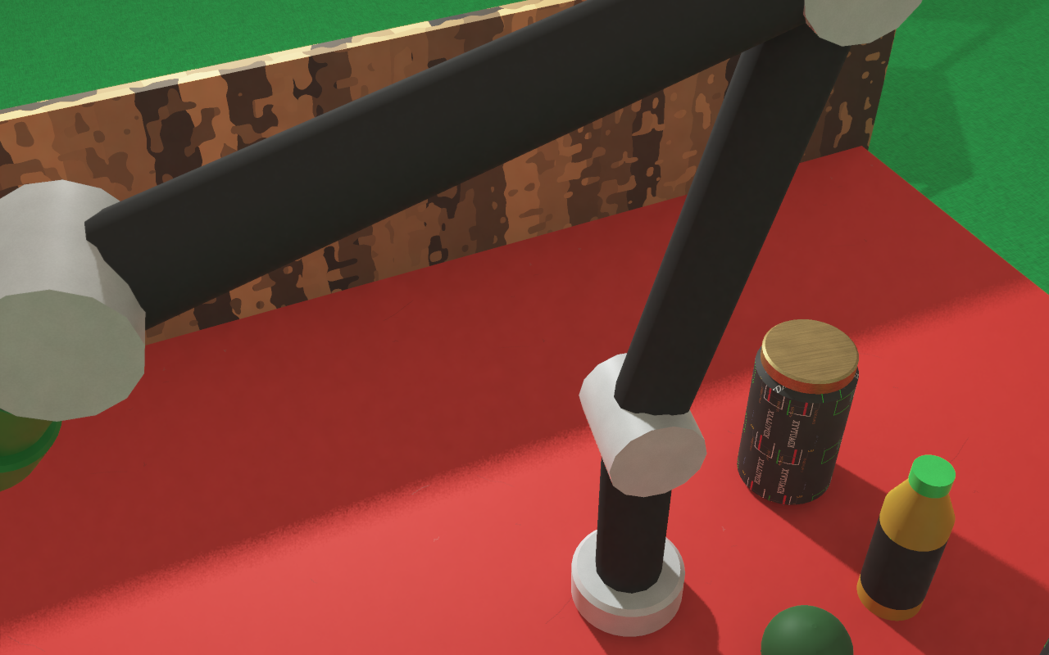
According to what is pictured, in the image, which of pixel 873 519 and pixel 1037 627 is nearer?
pixel 1037 627

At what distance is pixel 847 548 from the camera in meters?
0.928

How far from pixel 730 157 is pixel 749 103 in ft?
0.109

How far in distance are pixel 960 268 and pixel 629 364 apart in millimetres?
635

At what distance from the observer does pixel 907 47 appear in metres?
3.377

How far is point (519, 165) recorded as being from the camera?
3.879 feet

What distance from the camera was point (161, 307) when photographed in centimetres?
45.4

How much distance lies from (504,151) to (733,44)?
0.127m

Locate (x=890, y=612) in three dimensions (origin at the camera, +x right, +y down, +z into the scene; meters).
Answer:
(0.288, 0.225, 0.870)

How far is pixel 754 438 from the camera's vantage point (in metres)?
0.933

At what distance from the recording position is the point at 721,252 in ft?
2.117

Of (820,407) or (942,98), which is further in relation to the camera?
(942,98)

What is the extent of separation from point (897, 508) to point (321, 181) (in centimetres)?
53.8

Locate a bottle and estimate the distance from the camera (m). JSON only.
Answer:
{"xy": [908, 540], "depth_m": 0.812}

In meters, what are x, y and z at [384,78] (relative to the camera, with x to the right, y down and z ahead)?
(-0.133, -0.237, 1.049)

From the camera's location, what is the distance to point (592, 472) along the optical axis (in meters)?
0.992

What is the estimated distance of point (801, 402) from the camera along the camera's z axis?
0.874m

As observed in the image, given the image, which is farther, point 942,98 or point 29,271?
point 942,98
